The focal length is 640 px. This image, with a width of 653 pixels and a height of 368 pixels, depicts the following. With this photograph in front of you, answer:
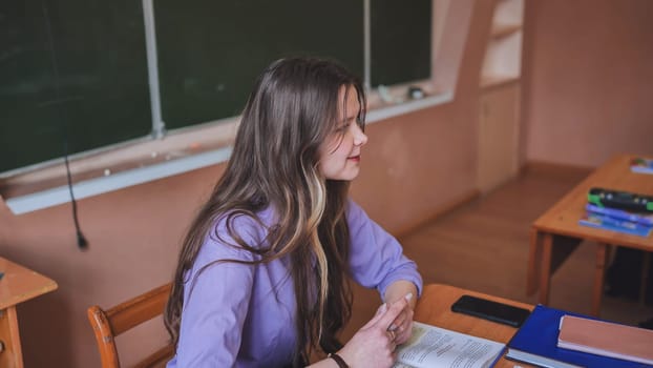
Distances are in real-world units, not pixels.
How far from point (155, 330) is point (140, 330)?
0.26ft

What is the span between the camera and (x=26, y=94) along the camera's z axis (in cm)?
194

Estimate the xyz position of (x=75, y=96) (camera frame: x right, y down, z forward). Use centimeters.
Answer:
(-81, -28, 207)

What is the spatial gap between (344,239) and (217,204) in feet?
1.22

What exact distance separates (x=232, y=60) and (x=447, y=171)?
2260 millimetres

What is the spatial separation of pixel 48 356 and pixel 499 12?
4.26 m

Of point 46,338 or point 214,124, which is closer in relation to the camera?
point 46,338

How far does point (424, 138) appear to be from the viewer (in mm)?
4121

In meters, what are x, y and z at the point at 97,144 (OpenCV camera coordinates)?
(-0.78, -0.13, 2.17)

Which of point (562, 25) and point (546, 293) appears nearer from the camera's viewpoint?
point (546, 293)

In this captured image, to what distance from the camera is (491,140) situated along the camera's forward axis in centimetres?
500

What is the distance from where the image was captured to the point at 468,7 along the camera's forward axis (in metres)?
4.06

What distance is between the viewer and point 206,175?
2598 millimetres

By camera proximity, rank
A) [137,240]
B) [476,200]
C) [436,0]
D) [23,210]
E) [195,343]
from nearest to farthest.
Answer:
[195,343], [23,210], [137,240], [436,0], [476,200]

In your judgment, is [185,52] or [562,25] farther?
[562,25]

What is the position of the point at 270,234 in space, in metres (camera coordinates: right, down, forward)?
(-0.11, 0.10, 1.24)

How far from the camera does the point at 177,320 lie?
1360 millimetres

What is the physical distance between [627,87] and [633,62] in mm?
201

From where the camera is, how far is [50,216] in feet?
6.72

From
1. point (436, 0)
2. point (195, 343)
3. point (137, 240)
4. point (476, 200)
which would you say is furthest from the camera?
point (476, 200)

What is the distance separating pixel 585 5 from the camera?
5.14 meters

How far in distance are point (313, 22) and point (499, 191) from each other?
2628 mm

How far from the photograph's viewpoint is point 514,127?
5.32 m
